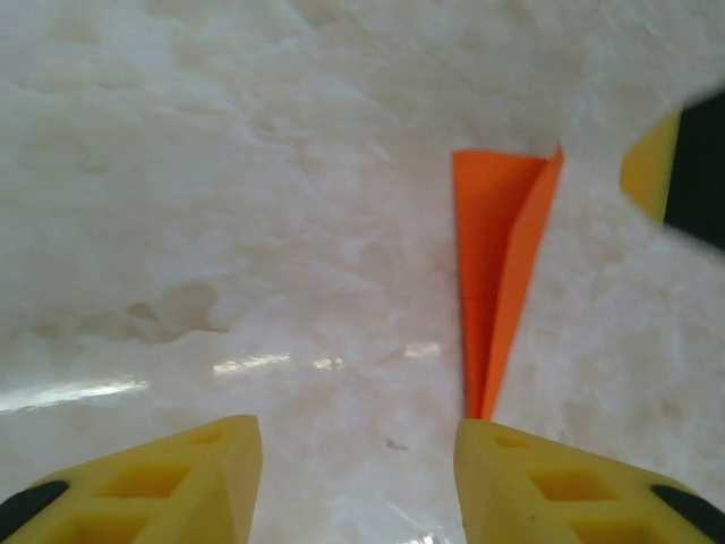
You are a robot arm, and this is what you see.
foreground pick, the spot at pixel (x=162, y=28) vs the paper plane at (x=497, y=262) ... The spot at pixel (x=162, y=28).
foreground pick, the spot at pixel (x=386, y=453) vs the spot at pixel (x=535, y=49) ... The spot at pixel (x=386, y=453).
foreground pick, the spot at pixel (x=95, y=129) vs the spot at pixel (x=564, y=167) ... The spot at pixel (x=95, y=129).
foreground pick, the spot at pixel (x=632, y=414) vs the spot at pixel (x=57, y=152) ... The spot at pixel (x=57, y=152).
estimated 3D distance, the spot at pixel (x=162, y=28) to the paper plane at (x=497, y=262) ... 232 millimeters.
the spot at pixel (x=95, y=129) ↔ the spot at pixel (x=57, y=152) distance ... 20 millimeters.
